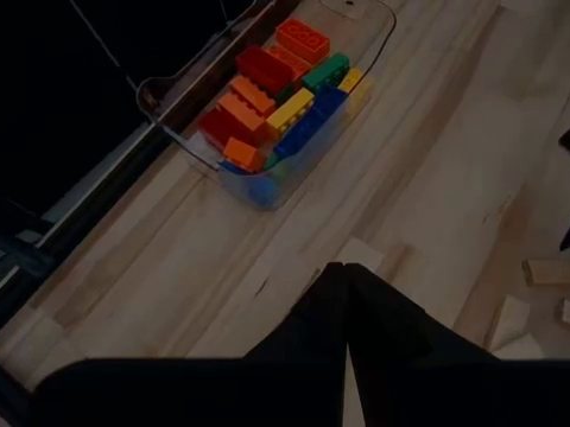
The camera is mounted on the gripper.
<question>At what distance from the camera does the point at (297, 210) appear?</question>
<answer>45.1 cm</answer>
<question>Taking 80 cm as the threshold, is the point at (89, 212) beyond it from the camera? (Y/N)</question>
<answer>N</answer>
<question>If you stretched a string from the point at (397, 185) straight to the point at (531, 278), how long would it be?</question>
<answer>17.6 cm</answer>
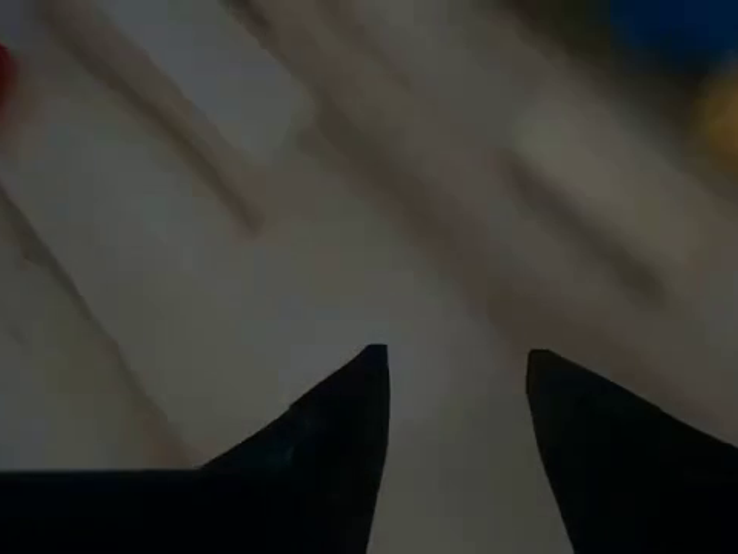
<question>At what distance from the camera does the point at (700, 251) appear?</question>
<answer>16.5 cm</answer>
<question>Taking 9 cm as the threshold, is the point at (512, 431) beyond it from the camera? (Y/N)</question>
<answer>Y</answer>
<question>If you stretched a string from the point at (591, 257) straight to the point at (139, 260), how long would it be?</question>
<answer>18.2 cm</answer>
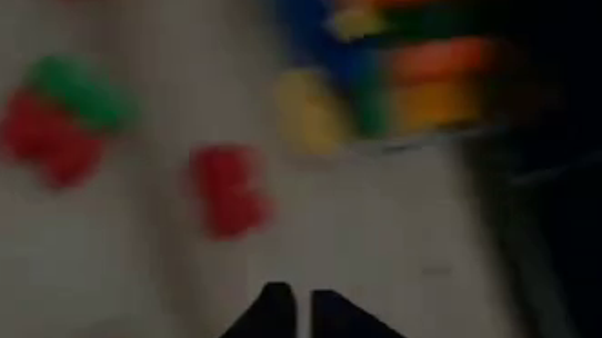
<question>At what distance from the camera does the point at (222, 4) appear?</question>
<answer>46.7 cm</answer>
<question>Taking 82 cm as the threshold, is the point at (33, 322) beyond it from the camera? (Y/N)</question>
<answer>N</answer>
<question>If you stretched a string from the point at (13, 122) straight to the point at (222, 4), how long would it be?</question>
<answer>18.4 cm</answer>
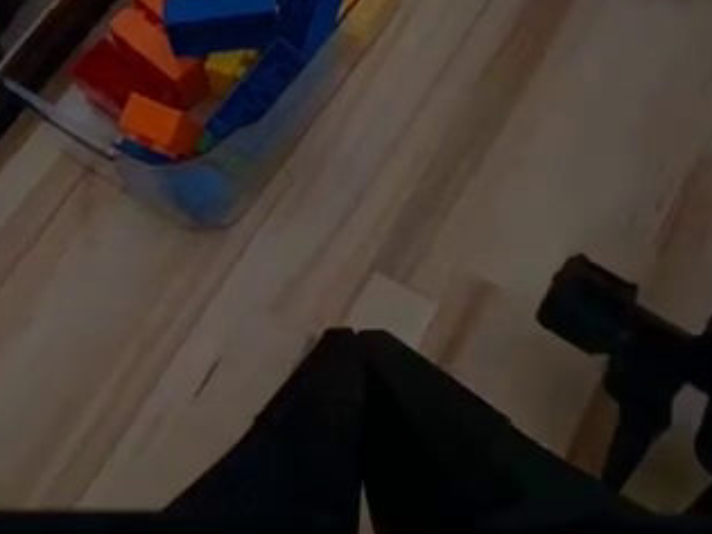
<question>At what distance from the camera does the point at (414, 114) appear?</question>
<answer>47.8 cm</answer>
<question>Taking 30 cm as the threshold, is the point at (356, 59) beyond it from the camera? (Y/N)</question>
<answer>Y</answer>
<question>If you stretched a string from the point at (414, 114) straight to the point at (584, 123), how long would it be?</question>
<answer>10.8 cm</answer>
